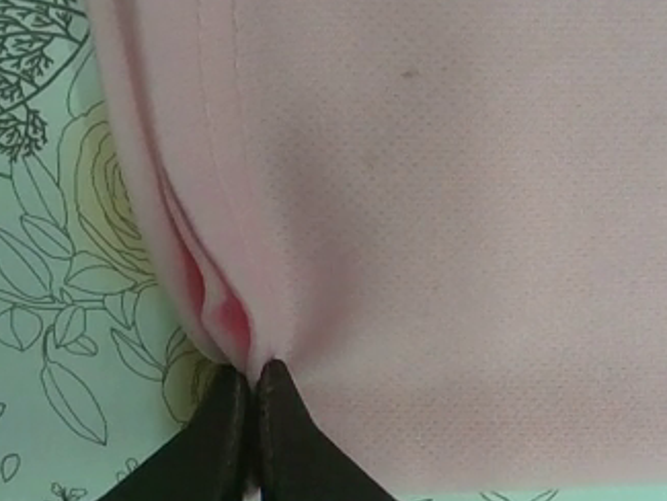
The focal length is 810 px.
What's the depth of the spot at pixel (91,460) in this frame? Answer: approximately 157 millimeters
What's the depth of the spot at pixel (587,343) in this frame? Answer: approximately 152 millimeters
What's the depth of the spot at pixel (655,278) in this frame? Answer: approximately 149 millimeters
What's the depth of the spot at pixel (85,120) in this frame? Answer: approximately 133 millimeters
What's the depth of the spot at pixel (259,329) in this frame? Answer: approximately 142 millimeters
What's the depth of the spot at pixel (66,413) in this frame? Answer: approximately 153 millimeters
